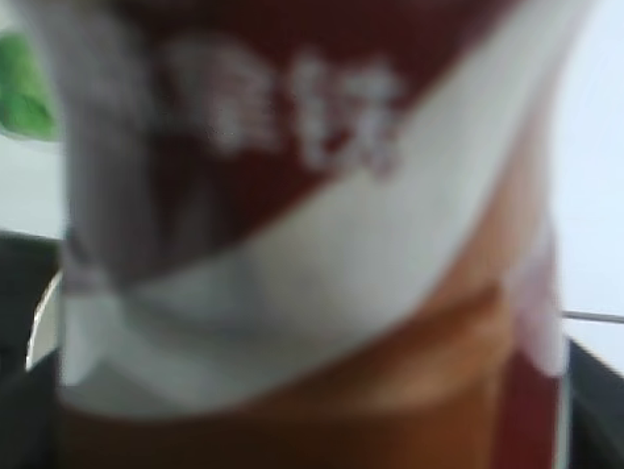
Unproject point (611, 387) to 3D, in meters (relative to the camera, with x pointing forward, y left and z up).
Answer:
(0.084, -0.038, -0.019)

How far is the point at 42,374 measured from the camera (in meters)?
0.088

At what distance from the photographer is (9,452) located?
0.072m

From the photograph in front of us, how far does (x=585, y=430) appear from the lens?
0.242ft

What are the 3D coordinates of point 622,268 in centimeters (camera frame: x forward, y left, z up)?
(30.8, -14.7, -1.6)

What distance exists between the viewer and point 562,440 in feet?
0.250

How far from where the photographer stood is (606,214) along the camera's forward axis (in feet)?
0.993

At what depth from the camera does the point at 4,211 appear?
0.256 meters

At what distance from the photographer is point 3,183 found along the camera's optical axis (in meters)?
0.255

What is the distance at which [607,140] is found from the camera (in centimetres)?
29.6

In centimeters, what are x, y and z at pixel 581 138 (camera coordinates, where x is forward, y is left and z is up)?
(29.5, -12.4, 4.4)

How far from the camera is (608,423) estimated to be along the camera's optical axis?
75mm
